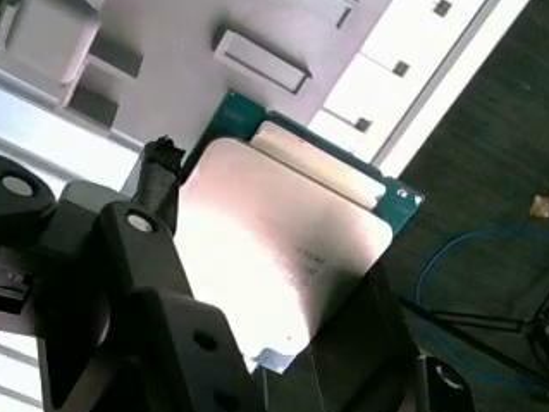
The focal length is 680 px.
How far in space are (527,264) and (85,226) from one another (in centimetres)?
149.2

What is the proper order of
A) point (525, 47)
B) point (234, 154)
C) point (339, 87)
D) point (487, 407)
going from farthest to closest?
point (487, 407) → point (525, 47) → point (339, 87) → point (234, 154)

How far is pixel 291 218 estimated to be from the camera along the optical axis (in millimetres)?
154

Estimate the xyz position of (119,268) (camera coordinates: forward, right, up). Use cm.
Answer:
(9.9, -2.3, -0.9)

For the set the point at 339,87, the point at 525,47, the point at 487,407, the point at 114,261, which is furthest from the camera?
the point at 487,407

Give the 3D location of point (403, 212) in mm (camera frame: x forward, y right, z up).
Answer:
(160, 29, -2)

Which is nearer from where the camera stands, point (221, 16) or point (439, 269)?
point (221, 16)

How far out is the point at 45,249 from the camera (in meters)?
0.10

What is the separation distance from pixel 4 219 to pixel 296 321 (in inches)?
3.10

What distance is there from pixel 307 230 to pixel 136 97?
28.3cm

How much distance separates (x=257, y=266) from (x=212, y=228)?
0.044 feet

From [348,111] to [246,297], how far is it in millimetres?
296

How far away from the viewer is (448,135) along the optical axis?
1.36 meters

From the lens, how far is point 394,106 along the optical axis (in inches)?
17.19

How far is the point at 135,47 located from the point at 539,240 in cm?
124.6

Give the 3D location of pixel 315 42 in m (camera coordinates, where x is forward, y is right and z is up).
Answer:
(0.406, 0.022, 0.092)

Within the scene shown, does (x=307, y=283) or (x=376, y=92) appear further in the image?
(x=376, y=92)

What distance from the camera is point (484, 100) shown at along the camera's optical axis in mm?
1332

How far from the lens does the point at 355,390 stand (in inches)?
5.34

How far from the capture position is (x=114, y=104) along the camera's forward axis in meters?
0.41

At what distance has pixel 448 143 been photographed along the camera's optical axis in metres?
1.36

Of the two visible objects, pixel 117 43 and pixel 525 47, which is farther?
pixel 525 47

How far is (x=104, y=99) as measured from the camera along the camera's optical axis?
0.41 meters
